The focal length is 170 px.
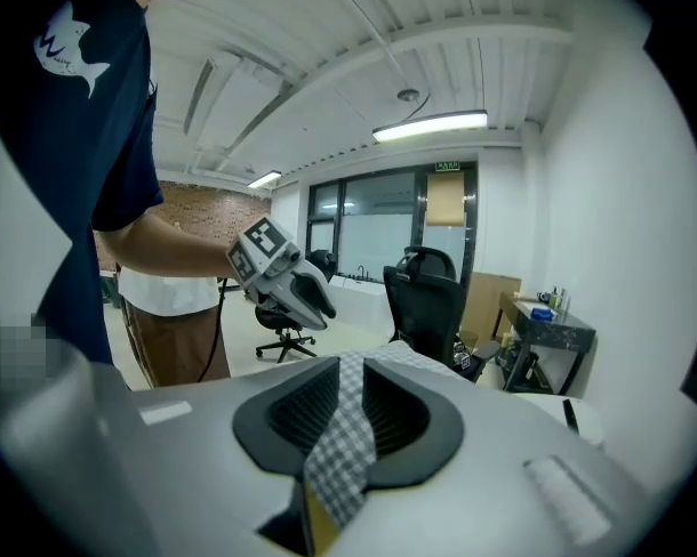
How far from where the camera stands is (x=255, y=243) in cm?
21.8

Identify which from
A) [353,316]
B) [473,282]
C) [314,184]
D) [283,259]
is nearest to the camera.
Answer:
[283,259]

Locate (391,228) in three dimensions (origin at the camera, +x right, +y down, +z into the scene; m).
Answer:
(0.751, -0.875, 2.911)

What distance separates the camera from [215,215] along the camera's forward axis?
3407 mm

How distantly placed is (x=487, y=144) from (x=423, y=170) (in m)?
1.071

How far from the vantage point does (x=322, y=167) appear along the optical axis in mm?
3163

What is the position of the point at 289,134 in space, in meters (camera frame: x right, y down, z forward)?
(-0.929, -2.241, 2.137)

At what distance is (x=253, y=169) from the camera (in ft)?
10.757

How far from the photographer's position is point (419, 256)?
74.8 centimetres

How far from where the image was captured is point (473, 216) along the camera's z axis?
82.36 inches

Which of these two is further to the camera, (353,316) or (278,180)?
(278,180)

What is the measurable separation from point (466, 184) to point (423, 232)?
39.75 inches

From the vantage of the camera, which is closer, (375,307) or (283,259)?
(283,259)

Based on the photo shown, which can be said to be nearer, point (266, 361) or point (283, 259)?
point (283, 259)

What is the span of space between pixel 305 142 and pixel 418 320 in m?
3.161

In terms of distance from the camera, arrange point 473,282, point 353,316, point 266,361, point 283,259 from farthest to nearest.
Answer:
point 353,316, point 473,282, point 266,361, point 283,259

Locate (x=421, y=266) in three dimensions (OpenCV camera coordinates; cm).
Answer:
(33.3, -5.5, 75.5)

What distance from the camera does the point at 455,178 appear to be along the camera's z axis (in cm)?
215.8

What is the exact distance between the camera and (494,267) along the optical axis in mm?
1777

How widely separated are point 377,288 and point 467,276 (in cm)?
140.6

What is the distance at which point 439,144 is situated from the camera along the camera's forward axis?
1.885 meters

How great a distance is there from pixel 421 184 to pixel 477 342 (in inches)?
99.21

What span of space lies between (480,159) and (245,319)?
13.465 ft
